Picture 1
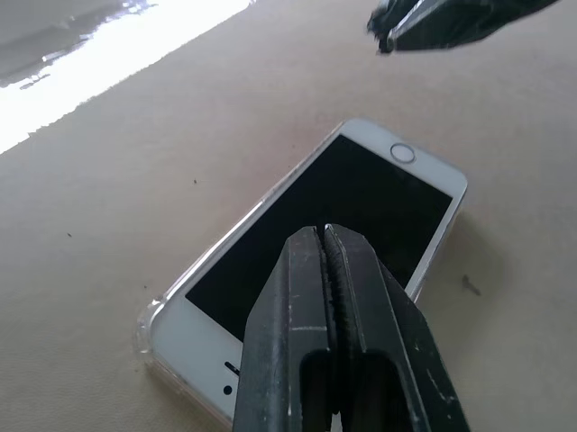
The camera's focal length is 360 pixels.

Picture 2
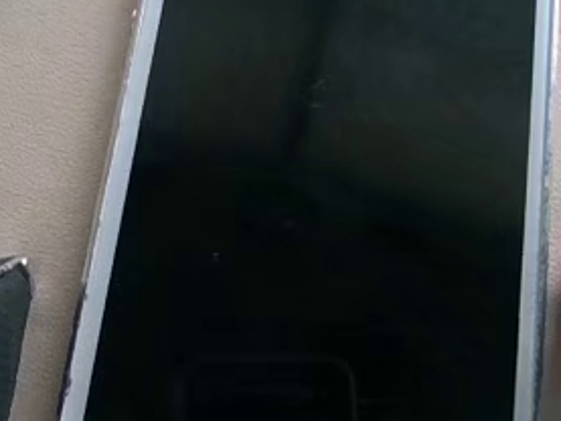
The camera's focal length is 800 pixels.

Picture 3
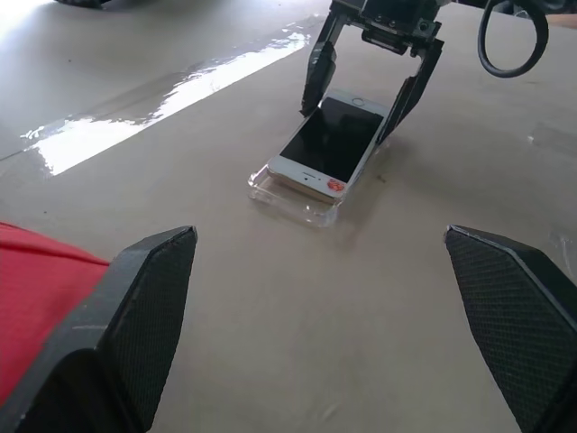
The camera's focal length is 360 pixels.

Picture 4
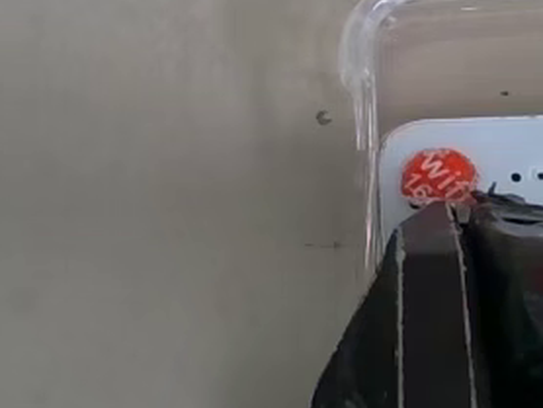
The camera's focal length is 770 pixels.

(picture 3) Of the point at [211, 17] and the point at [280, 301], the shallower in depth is the point at [280, 301].
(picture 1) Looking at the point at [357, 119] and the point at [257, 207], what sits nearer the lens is the point at [257, 207].
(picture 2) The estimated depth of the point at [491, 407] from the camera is 97 millimetres.
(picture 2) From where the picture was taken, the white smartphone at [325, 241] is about 102 millimetres away.
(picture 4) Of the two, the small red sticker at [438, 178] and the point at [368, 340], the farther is the small red sticker at [438, 178].
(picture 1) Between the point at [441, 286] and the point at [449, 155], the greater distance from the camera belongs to the point at [449, 155].
